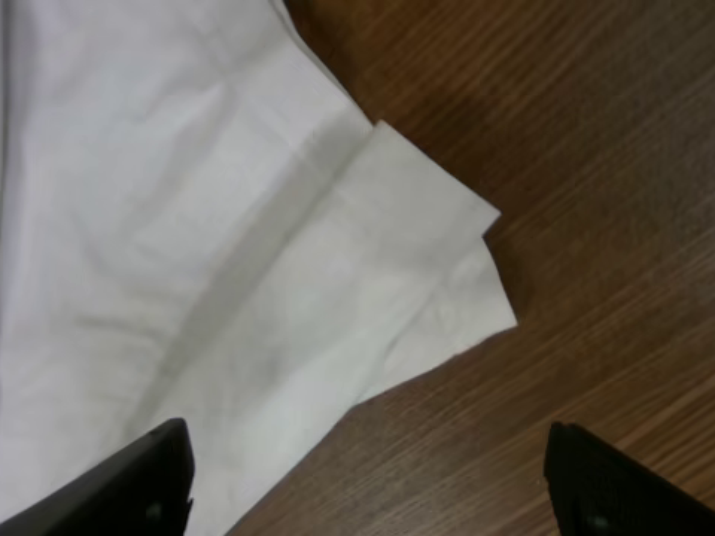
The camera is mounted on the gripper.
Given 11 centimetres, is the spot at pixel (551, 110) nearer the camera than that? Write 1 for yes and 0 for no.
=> 0
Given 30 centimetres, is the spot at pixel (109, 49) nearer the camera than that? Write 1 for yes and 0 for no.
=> 1
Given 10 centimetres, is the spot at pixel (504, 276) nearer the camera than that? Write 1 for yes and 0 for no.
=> 0
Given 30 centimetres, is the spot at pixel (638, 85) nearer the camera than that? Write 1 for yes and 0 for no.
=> 1
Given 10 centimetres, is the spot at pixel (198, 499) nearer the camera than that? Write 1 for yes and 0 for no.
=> 0
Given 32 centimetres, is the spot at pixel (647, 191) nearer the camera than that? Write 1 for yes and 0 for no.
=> 1
